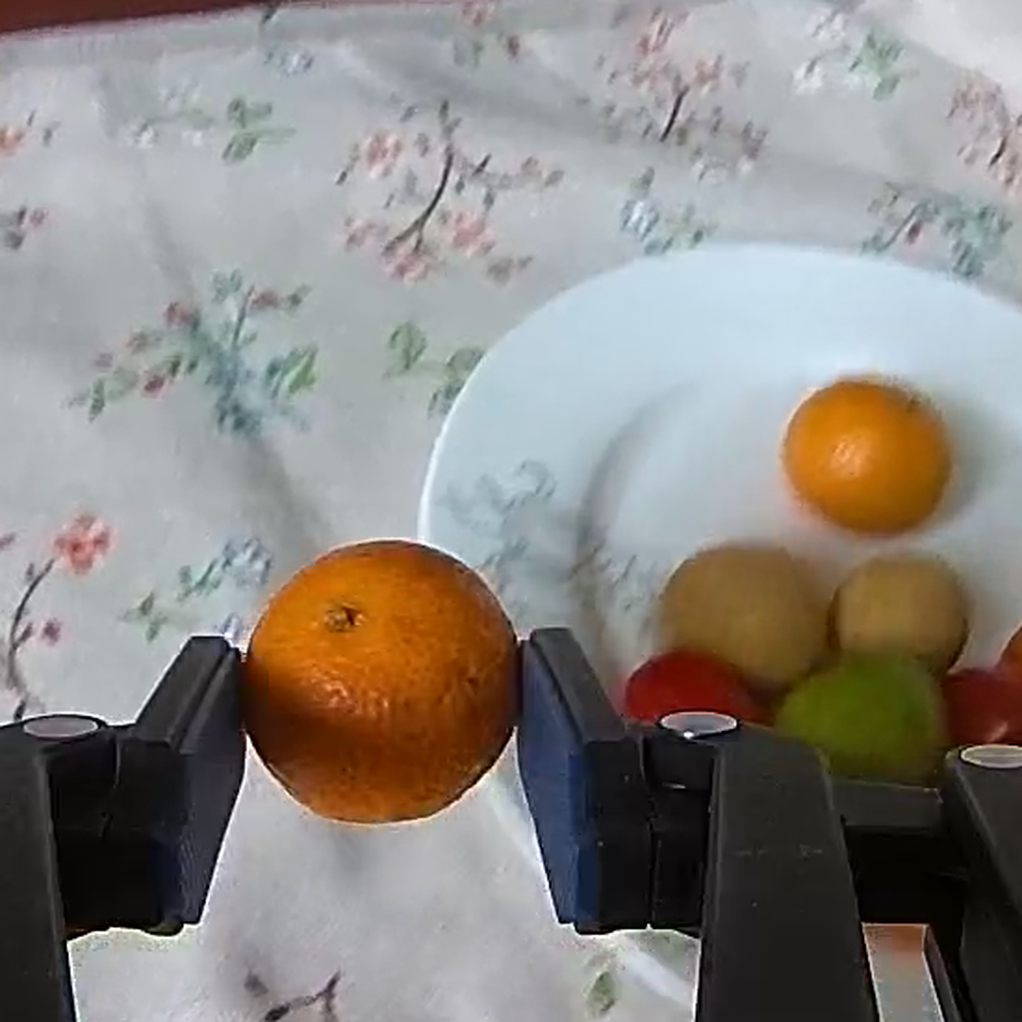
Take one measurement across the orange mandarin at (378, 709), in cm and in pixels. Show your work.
True size ≈ 3.2 cm
Edge pixels: (374, 827), (385, 539)
Apparent size = √((385 - 374)² + (827 - 539)²) = 288 px
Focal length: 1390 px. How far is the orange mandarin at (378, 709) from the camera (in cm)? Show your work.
Distance from the camera = focal length × true size / apparent size = 1390 × 3.2 / 288 = 15.4 cm
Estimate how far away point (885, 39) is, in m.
0.41
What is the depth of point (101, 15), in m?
0.34
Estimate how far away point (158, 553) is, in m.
0.25
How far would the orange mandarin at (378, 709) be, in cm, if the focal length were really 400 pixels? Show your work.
Distance from the camera = focal length × true size / apparent size = 400 × 3.2 / 288 = 4.4 cm
